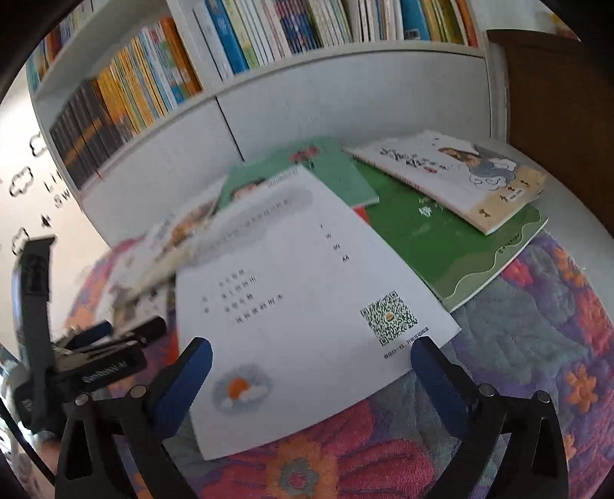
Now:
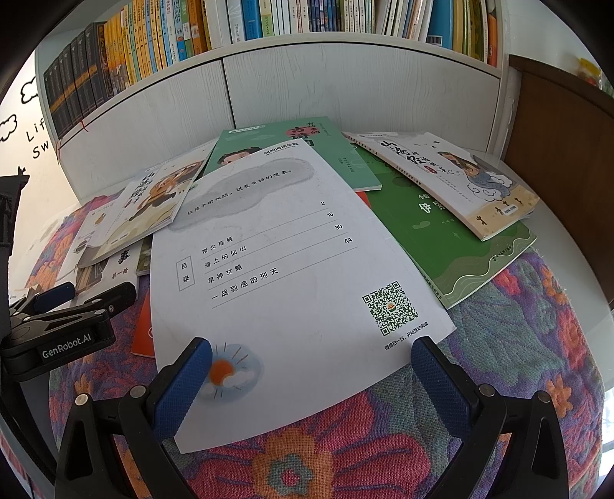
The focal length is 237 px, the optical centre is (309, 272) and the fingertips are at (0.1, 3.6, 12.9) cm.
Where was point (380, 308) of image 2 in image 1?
[378, 319]
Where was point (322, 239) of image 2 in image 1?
[321, 261]
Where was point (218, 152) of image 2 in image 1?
[228, 188]
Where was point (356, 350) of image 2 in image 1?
[357, 362]
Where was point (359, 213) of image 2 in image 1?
[356, 230]
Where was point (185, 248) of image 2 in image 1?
[204, 283]
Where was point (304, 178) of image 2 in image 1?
[304, 204]
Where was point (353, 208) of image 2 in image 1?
[350, 226]
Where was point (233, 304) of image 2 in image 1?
[247, 329]
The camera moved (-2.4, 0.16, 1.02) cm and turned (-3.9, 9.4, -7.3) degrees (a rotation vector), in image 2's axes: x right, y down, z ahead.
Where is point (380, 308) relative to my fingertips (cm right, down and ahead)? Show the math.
Same point in image 1: (378, 319)
Lens distortion: small
With the camera's turn undone = (378, 319) rotated by (3.9, -9.4, 7.3) degrees = (332, 307)
Shift in x = 332 - 380 = -48 px
Pixels from centre = 332 - 309 = 23 px
Depth = (focal length * move right - pixels from centre * move ahead) / shift = (237 * (-2.4) - 23 * 1.02) / (-48) = (-568.8 - 23.46) / (-48) = -592.26 / (-48) = 12.3 cm
Right of the camera: about 3.8 cm
Down from the camera: about 2.0 cm
From the fingertips = (right, down, depth) - fingertips = (3.8, 2.0, 12.3) - (0.1, 3.6, 12.9) = (3.7, -1.6, -0.6) cm
If I closed now, would that point be between the fingertips? maybe
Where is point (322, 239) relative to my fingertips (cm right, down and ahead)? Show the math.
Same point in image 1: (321, 261)
Lens distortion: small
With the camera's turn undone = (321, 261) rotated by (3.9, -9.4, 7.3) degrees = (284, 244)
Shift in x = 284 - 322 = -38 px
Pixels from centre = 284 - 309 = -25 px
Depth = (focal length * move right - pixels from centre * move ahead) / shift = (237 * (-2.4) - (-25) * 1.02) / (-38) = (-568.8 - (-25.5)) / (-38) = -543.3 / (-38) = 14.3 cm
Right of the camera = (x - centre x) * depth / focal length = (322 - 309) * 14.3 / 237 = 0.8 cm
Down from the camera = (y - centre y) * depth / focal length = (239 - 272) * 14.3 / 237 = -2.0 cm
From the fingertips = (right, down, depth) - fingertips = (0.8, -2.0, 14.3) - (0.1, 3.6, 12.9) = (0.7, -5.6, 1.4) cm
If I closed now, would that point be between the fingertips? no
